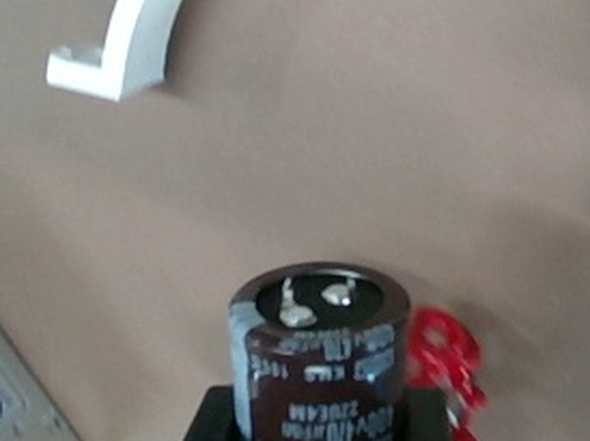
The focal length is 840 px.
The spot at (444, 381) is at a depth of 219 mm.
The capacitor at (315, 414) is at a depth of 133 mm.
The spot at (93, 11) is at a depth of 260 mm.
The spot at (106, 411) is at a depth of 314 mm.
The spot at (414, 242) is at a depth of 243 mm.
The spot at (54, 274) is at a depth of 302 mm.
